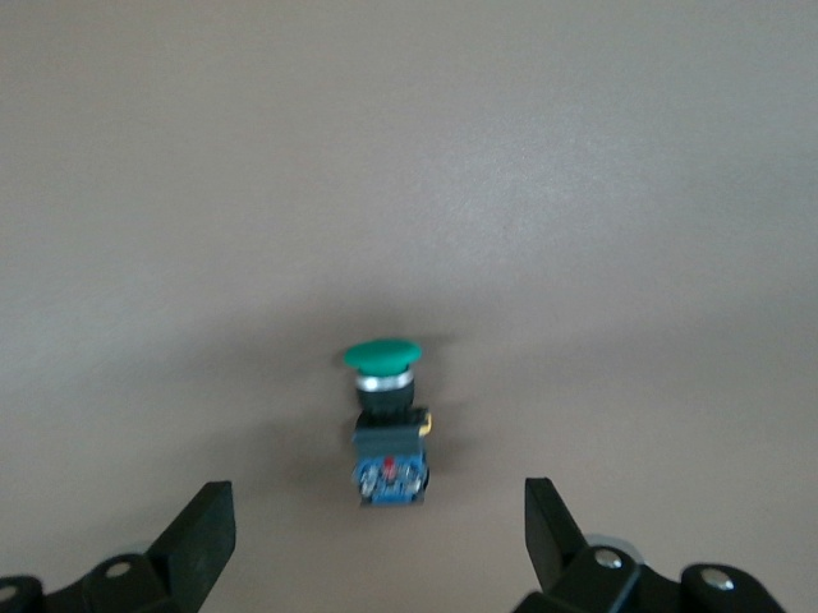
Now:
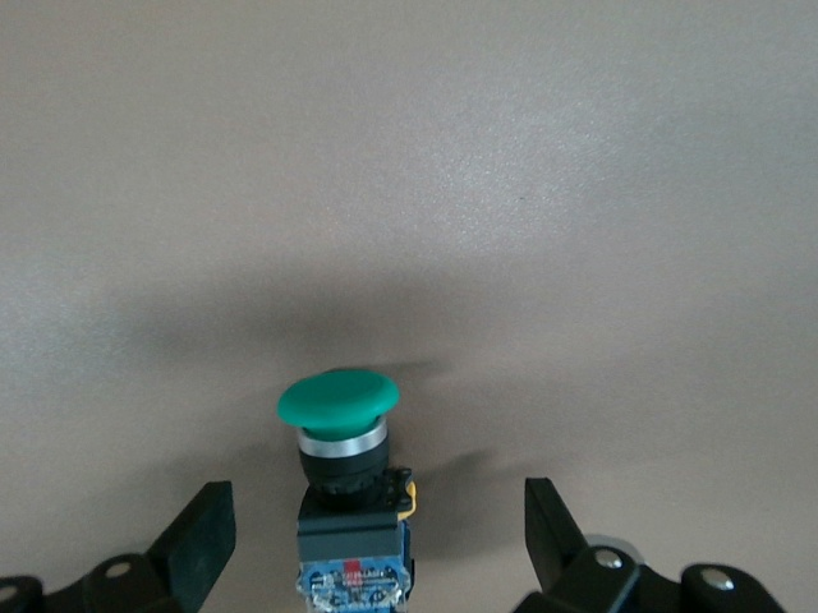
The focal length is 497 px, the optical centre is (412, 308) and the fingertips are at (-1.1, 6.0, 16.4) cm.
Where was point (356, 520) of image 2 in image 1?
[392, 431]
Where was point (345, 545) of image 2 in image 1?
[385, 447]
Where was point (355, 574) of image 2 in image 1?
[391, 467]
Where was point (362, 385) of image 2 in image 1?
[397, 345]
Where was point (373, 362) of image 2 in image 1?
[404, 334]
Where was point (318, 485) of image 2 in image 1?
[368, 408]
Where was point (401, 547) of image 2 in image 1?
[421, 452]
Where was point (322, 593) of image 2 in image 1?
[369, 480]
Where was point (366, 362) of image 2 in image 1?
[398, 334]
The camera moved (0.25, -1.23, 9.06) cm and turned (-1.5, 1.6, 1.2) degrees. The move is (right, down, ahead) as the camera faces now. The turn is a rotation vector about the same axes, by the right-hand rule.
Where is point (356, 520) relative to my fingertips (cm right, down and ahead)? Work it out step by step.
Match in image 1: (392, 431)
Lens distortion: small
With the camera's turn undone = (392, 431) rotated by (1.5, -1.6, -1.2) degrees = (381, 418)
Shift in y = 418 − 520 = -102 px
Pixels from centre = 418 − 308 = 110 px
Depth = (focal length × move down − pixels from centre × move ahead) / shift = (497 × (-1.23) − 110 × 9.06) / (-102) = (-611.31 − 996.6) / (-102) = -1607.91 / (-102) = 15.8 cm
Right of the camera = (x − centre x) × depth / focal length = (356 − 412) × 15.8 / 497 = -1.8 cm
Down from the camera = (y − centre y) × depth / focal length = (520 − 308) × 15.8 / 497 = 6.7 cm
Offset = (right, down, depth) − fingertips = (-1.8, 6.7, 15.8) − (-1.1, 6.0, 16.4) = (-0.7, 0.7, -0.6) cm
Is that point where the fingertips would close? yes
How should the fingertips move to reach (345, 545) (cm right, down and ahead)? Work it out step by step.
Match in image 1: (385, 447)
Lens distortion: small
With the camera's turn undone = (385, 447) rotated by (1.5, -1.6, -1.2) degrees = (374, 434)
Shift in y = 434 − 545 = -111 px
Pixels from centre = 434 − 308 = 126 px
Depth = (focal length × move down − pixels from centre × move ahead) / shift = (497 × (-1.23) − 126 × 9.06) / (-111) = (-611.31 − 1141.56) / (-111) = -1752.87 / (-111) = 15.8 cm
Right of the camera = (x − centre x) × depth / focal length = (345 − 412) × 15.8 / 497 = -2.1 cm
Down from the camera = (y − centre y) × depth / focal length = (545 − 308) × 15.8 / 497 = 7.5 cm
Offset = (right, down, depth) − fingertips = (-2.1, 7.5, 15.8) − (-1.1, 6.0, 16.4) = (-1.0, 1.5, -0.6) cm
Is that point where the fingertips would close? maybe
